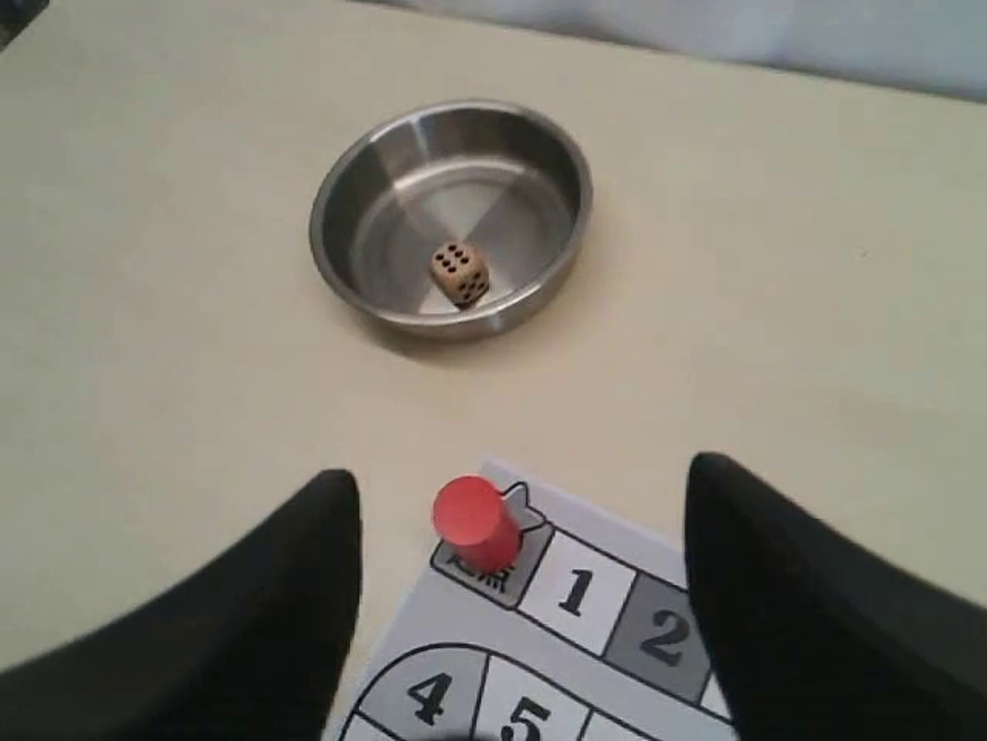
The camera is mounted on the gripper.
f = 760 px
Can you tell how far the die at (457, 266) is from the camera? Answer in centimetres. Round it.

46 centimetres

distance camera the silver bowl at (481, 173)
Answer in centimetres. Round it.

54 centimetres

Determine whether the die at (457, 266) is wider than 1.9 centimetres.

yep

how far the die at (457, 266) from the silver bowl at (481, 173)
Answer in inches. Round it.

4 inches

